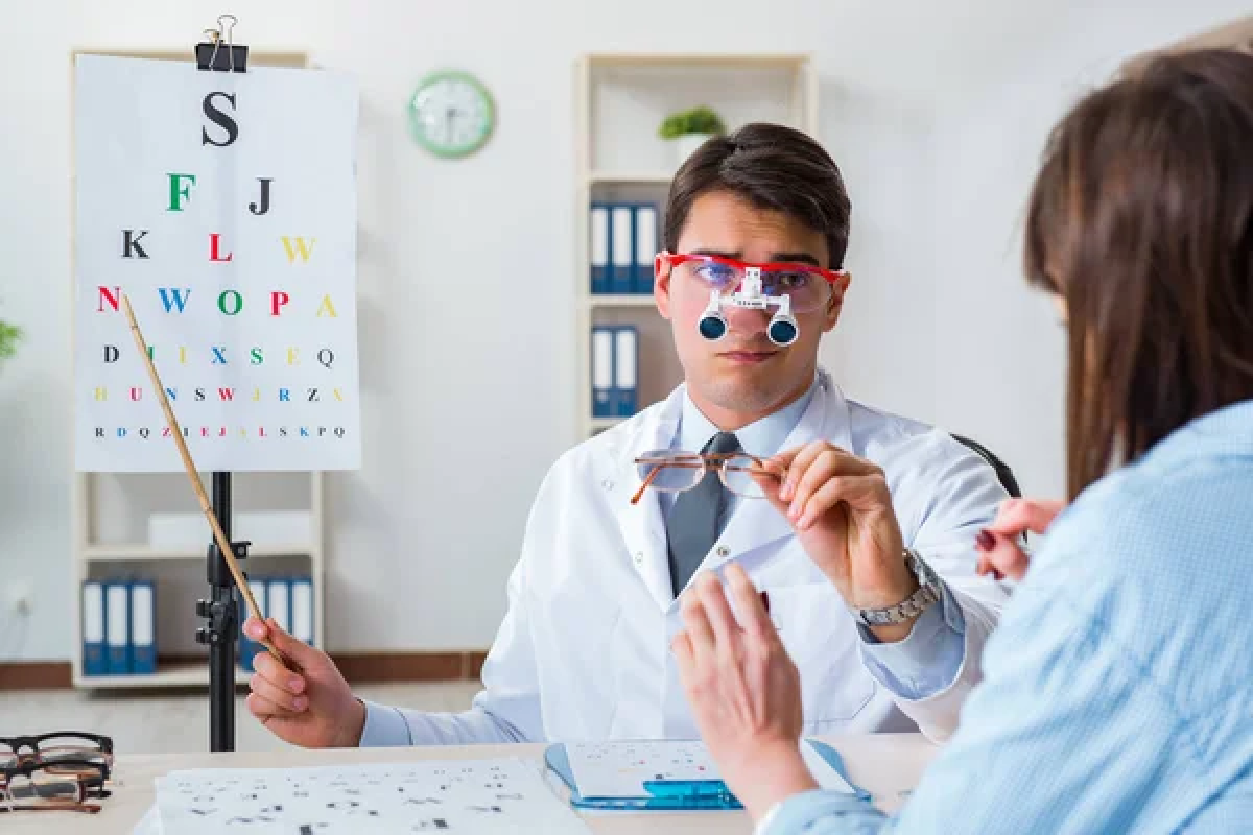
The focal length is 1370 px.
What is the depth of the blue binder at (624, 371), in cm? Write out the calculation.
Endpoints: (626, 326), (625, 417)
Real span ≈ 29.7 cm
Span in the image = sqrt((626 - 625)^2 + (417 - 326)^2) = 91 px
Depth = focal length * real span / span in the image = 1370 * 29.7 / 91 = 447.1 cm
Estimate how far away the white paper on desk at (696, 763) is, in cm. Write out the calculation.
Endpoints: (570, 768), (835, 770)
Real span ≈ 25.4 cm
Span in the image = sqrt((835 - 570)^2 + (770 - 768)^2) = 265 px
Depth = focal length * real span / span in the image = 1370 * 25.4 / 265 = 131.3 cm
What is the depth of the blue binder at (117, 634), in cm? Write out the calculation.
Endpoints: (116, 582), (117, 674)
Real span ≈ 29.8 cm
Span in the image = sqrt((117 - 116)^2 + (674 - 582)^2) = 92 px
Depth = focal length * real span / span in the image = 1370 * 29.8 / 92 = 443.8 cm
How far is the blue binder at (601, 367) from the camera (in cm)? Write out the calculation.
Endpoints: (602, 327), (601, 417)
Real span ≈ 29.3 cm
Span in the image = sqrt((602 - 601)^2 + (417 - 327)^2) = 90 px
Depth = focal length * real span / span in the image = 1370 * 29.3 / 90 = 446.0 cm
